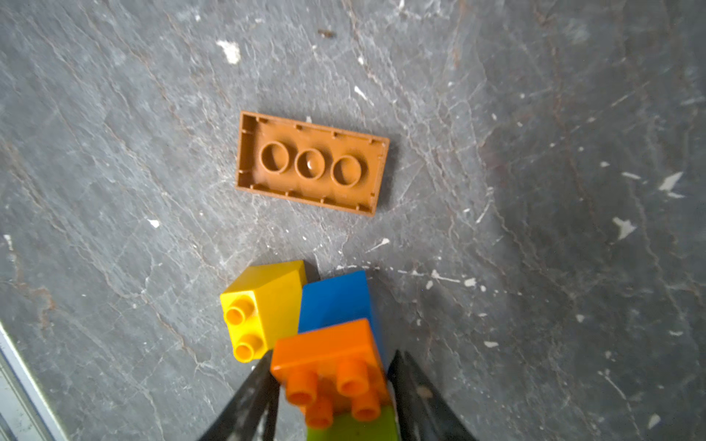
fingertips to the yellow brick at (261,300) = 4.2 centimeters.
